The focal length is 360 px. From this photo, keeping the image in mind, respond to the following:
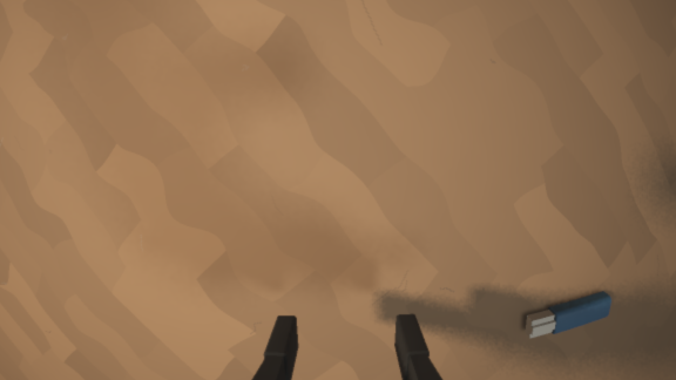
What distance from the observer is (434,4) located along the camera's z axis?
5.76 inches

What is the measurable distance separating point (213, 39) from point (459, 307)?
18.0cm

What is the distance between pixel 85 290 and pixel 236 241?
111 mm

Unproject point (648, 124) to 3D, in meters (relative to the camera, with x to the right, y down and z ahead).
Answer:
(0.182, -0.037, 0.154)

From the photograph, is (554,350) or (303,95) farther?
(554,350)

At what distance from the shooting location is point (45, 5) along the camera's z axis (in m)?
0.144

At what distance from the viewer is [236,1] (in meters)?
0.147

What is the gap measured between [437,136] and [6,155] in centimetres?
25.7

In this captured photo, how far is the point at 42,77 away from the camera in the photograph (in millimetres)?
152

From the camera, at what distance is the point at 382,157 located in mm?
160

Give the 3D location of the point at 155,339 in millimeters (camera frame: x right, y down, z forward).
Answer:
(-107, 88, 181)

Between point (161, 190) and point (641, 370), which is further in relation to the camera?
point (641, 370)

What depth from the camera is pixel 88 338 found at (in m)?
0.183

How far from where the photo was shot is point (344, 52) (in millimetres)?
151

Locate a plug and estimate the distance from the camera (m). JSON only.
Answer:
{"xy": [569, 314], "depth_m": 0.163}

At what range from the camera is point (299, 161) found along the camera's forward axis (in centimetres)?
16.1

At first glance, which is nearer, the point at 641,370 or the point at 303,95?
the point at 303,95

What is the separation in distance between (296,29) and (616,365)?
0.300 m
